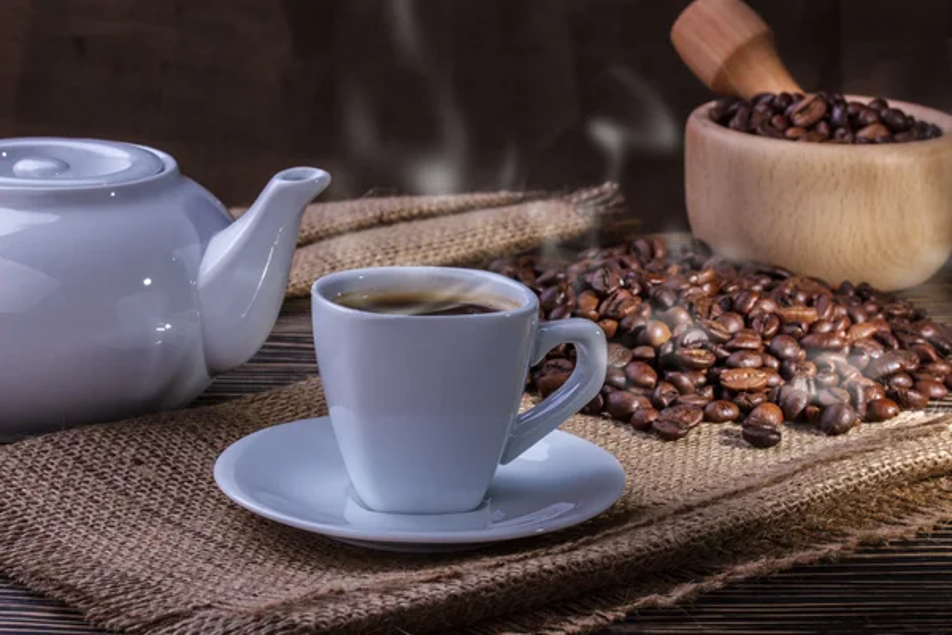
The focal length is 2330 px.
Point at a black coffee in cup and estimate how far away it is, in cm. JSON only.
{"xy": [422, 304], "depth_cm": 68.4}
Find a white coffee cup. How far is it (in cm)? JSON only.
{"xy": [438, 384], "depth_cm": 65.3}
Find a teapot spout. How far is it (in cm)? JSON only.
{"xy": [253, 269], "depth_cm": 76.1}
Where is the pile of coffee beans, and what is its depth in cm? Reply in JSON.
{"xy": [821, 119], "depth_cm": 99.5}
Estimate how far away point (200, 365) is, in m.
0.771
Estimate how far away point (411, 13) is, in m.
1.337
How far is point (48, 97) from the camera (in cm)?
135.7
